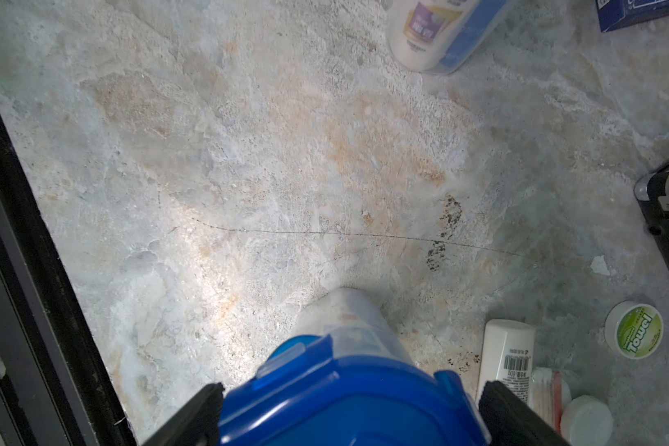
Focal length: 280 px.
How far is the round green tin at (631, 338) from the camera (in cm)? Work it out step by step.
Actual size ≈ 4.6 cm
Edge pixels: (627, 358), (639, 303)
Apparent size = √((639 - 627)² + (358 - 303)²) = 56 px
Distance = focal length × actual size / apparent size = 280 × 4.6 / 56 = 23.0 cm
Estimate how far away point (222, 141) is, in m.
0.20
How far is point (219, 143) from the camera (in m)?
0.20
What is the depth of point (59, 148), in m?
0.19
